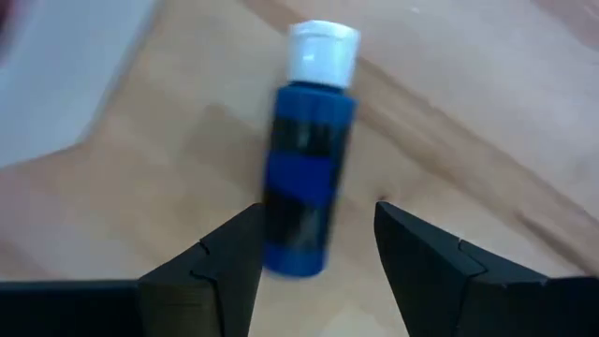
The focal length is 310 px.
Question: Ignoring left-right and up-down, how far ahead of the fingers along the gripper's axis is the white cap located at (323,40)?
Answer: Approx. 2 cm.

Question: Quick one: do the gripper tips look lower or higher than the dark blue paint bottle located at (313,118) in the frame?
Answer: Lower.

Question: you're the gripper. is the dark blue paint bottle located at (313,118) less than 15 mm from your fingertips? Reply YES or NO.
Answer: NO.

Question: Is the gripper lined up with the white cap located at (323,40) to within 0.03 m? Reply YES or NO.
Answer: NO.

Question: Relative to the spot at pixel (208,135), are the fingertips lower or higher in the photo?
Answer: Lower.

